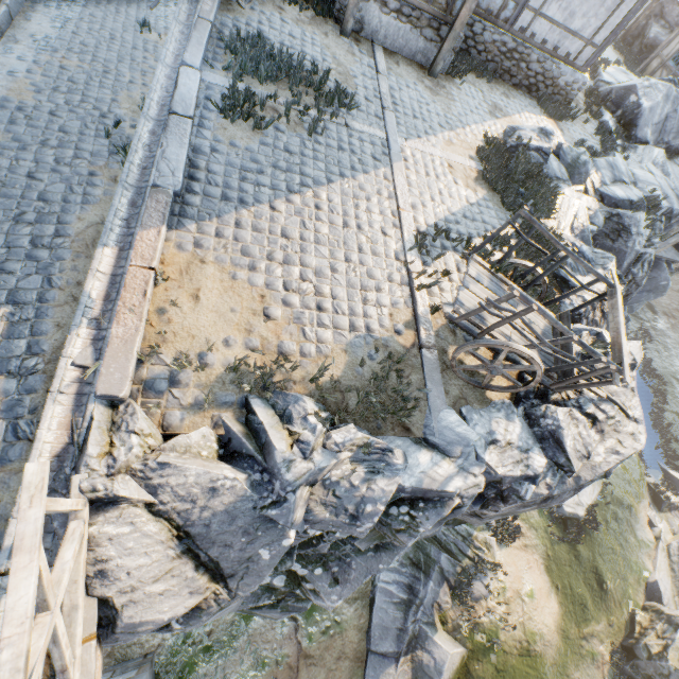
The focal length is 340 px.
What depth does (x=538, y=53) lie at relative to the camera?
10430 mm

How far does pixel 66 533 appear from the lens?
8.93 ft

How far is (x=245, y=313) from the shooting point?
14.9 ft

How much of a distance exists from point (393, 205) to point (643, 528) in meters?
20.7

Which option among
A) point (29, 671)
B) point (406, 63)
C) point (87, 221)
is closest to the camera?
point (29, 671)

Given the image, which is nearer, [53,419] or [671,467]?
[53,419]

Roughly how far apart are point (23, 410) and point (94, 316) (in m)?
1.15

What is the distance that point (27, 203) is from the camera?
499 centimetres

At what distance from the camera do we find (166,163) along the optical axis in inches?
197

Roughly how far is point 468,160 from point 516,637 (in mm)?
14287

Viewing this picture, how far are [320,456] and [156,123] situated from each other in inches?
224

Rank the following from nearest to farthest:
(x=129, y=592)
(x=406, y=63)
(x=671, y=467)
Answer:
(x=129, y=592) → (x=406, y=63) → (x=671, y=467)

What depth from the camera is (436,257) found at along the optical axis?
20.3 feet

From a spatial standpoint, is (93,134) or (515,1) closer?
(93,134)

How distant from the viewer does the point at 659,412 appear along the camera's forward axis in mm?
21703

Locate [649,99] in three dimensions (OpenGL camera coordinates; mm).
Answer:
(10940, 8472, -11969)

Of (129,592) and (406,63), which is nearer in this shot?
(129,592)

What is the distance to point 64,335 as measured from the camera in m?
4.04

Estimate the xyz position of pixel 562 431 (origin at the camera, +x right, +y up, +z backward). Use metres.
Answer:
(3.22, -1.32, -4.89)

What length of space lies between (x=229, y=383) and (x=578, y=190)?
1035 centimetres

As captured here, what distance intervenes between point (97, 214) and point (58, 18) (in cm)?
764

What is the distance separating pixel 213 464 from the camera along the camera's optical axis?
357cm

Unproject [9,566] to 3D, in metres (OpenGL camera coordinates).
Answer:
(-2.67, -1.83, -2.74)
